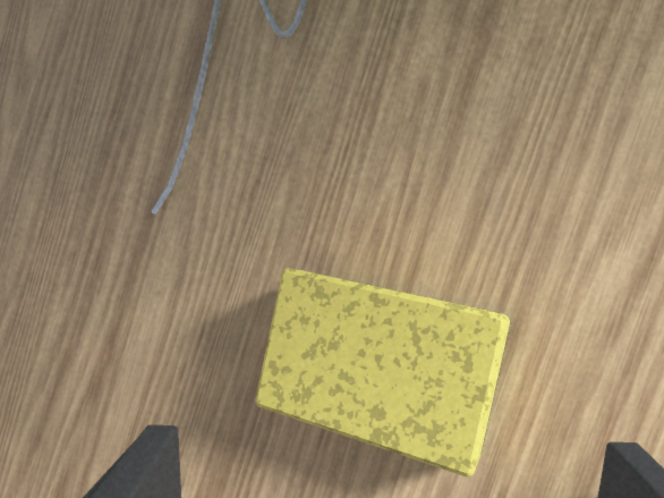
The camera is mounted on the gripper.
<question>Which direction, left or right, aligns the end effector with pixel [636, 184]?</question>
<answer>Hmm, right.</answer>
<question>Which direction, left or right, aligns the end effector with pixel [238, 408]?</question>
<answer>Hmm, left.</answer>
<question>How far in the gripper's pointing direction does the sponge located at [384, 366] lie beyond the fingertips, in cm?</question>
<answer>Something like 9.2 cm.</answer>
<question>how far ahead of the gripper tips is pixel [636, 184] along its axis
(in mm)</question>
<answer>110 mm forward.</answer>
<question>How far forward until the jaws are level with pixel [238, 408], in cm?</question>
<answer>Something like 13.9 cm.</answer>
